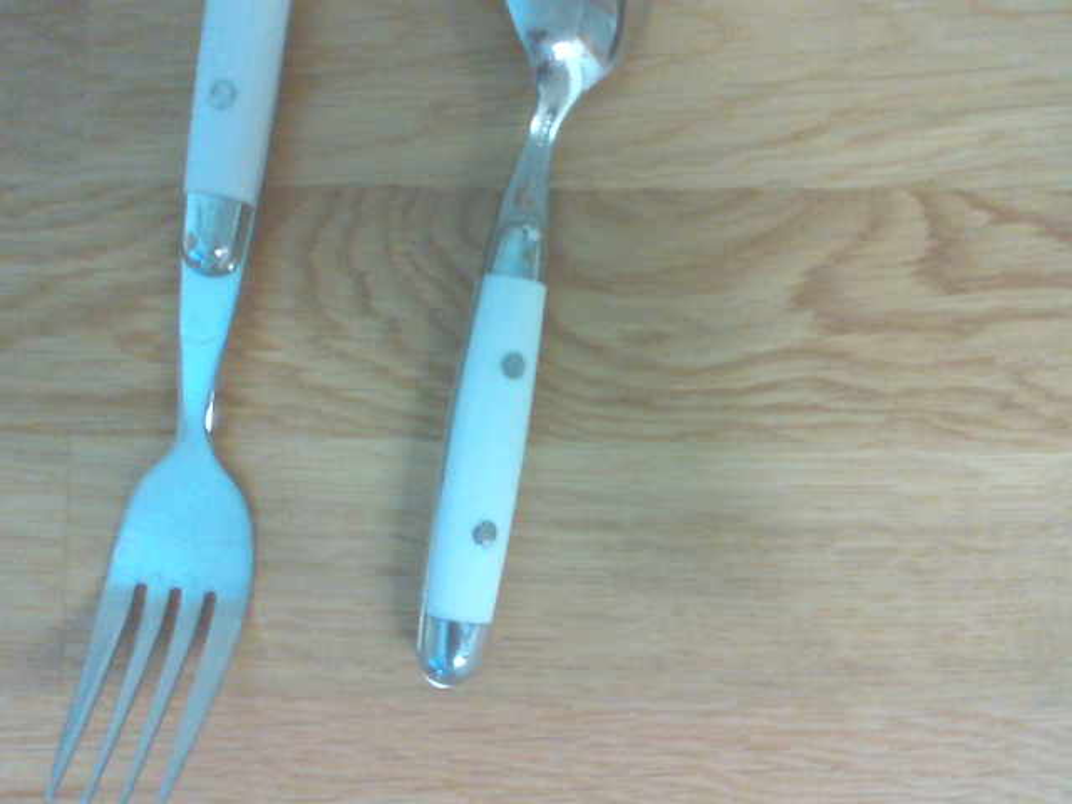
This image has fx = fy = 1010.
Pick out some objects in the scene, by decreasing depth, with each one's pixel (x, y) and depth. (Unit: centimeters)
- fork with white handle: [186, 530], 19.7 cm
- spoon with white handle: [570, 46], 19.3 cm

